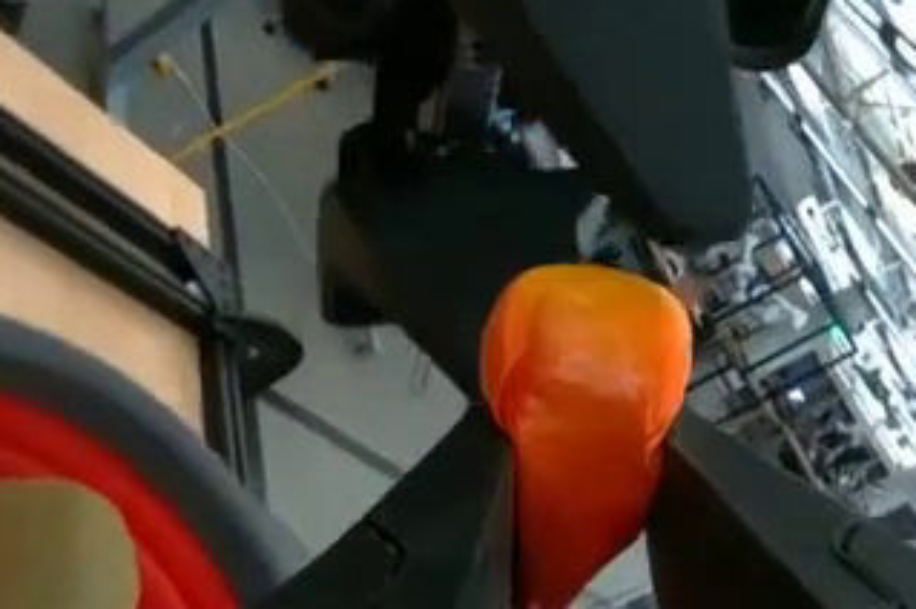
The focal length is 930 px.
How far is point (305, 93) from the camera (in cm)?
414.7
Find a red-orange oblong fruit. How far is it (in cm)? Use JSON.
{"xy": [587, 334], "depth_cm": 9.9}
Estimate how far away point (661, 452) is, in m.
0.093
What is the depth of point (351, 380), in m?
3.094
